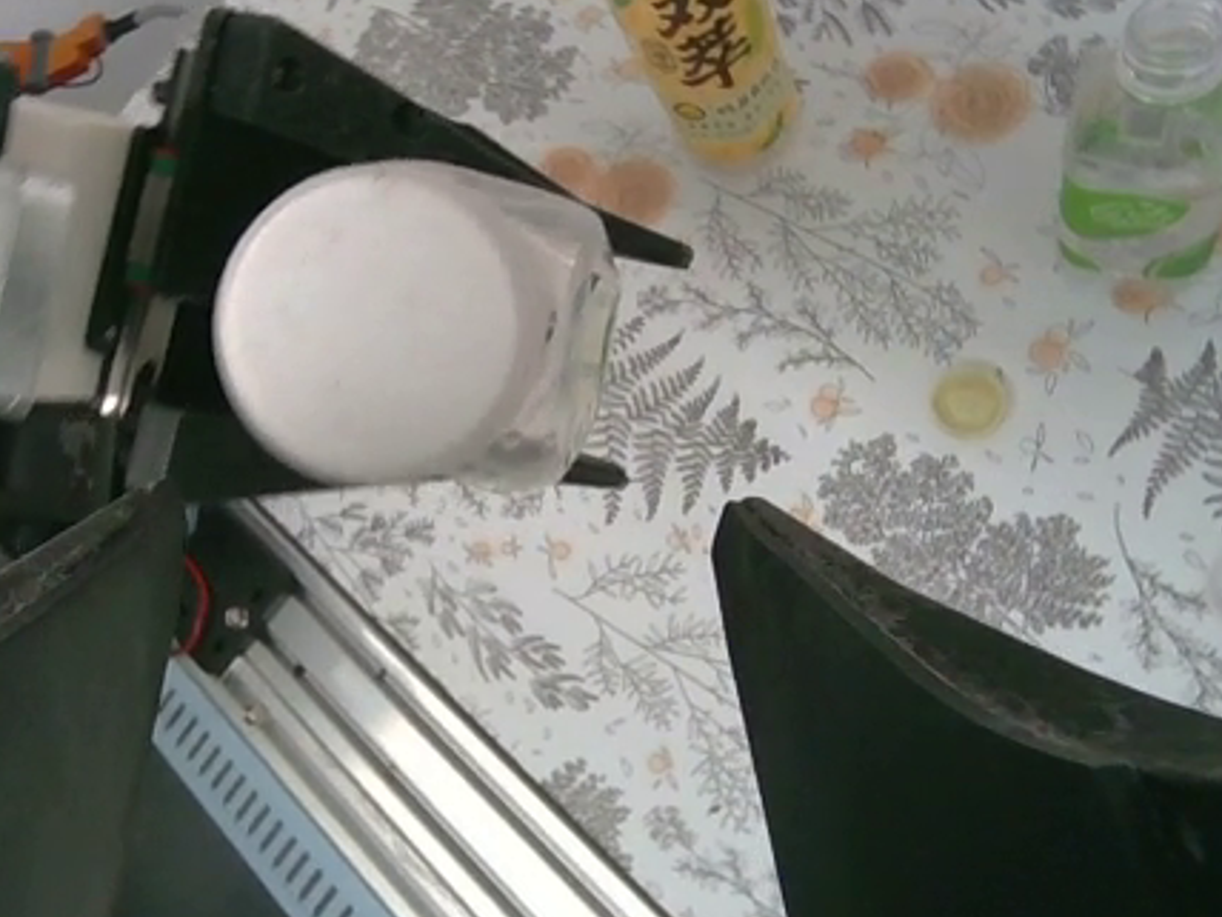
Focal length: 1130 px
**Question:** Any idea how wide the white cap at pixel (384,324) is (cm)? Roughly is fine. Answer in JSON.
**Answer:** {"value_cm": 4}

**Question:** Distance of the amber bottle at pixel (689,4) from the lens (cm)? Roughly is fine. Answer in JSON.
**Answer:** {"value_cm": 45}

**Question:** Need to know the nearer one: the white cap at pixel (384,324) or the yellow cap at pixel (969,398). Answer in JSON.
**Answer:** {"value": "white cap"}

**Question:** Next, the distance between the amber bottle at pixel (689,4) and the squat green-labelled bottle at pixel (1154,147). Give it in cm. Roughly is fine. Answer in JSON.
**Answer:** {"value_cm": 17}

